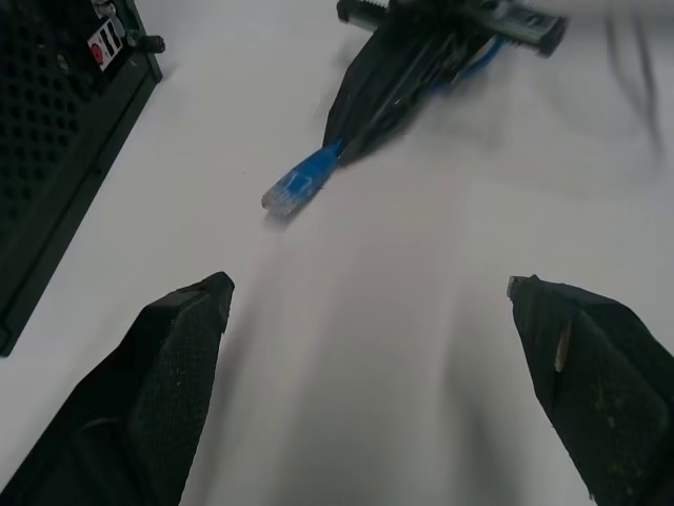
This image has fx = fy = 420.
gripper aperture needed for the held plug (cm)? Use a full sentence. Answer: To fit around the held plug, the fingers should spread 1.4 cm.
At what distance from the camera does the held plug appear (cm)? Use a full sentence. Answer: From the viewpoint of this photo, the held plug is 17.5 cm away.
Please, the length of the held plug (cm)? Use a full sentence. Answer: Along its longest axis, the held plug measures 4.3 cm.
